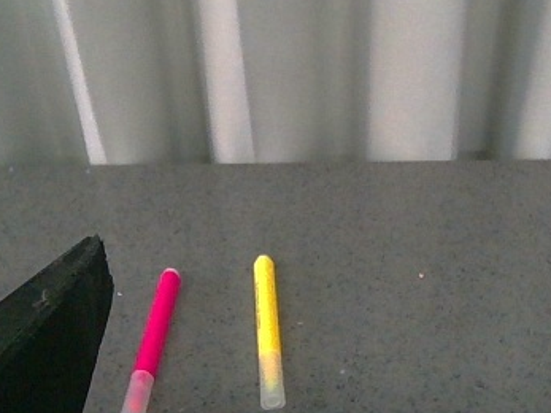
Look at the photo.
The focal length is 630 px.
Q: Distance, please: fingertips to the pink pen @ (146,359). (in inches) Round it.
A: 15 in
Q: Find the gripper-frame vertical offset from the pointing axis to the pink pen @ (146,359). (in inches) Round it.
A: down: 11 in
